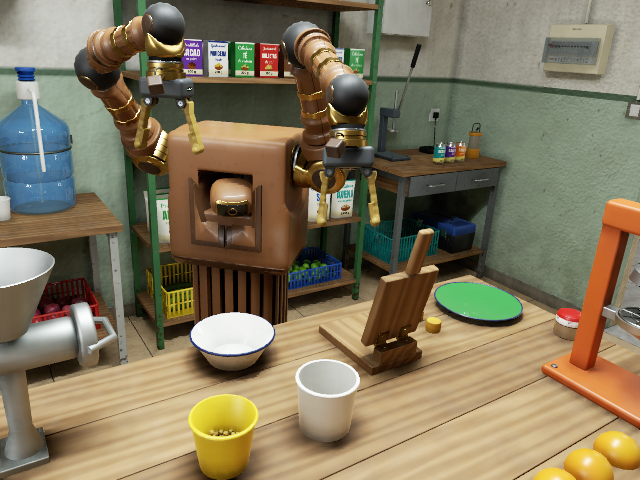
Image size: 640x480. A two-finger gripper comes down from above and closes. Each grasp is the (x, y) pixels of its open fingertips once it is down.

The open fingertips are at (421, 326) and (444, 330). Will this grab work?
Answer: Yes

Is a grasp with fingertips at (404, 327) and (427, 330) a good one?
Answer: No

